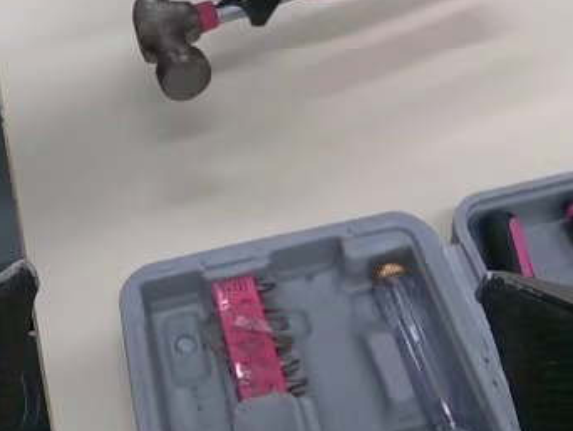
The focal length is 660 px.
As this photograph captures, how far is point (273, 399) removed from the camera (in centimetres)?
21.8

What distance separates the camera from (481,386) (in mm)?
221

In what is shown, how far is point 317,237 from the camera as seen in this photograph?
252 millimetres

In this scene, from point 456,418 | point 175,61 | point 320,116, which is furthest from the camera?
point 320,116

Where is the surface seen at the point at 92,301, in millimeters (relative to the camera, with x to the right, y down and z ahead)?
(-78, 34, 256)

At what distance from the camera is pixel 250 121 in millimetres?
302

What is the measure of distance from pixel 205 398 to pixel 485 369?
96mm

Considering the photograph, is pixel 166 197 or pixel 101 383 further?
pixel 166 197

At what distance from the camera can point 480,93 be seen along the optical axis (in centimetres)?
30.9

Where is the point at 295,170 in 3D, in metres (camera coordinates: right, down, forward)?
(0.003, -0.019, 0.287)

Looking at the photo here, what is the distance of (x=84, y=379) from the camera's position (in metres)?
0.239

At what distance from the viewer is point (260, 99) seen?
30.9cm

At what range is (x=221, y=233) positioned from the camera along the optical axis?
0.271 m

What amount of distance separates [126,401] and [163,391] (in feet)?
0.052

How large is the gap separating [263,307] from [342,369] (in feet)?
0.119

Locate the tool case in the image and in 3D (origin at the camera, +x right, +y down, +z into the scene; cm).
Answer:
(153, 389), at (-4.7, 6.1, 22.4)

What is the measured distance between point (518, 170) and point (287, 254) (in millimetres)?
108

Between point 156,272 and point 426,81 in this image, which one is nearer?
point 156,272
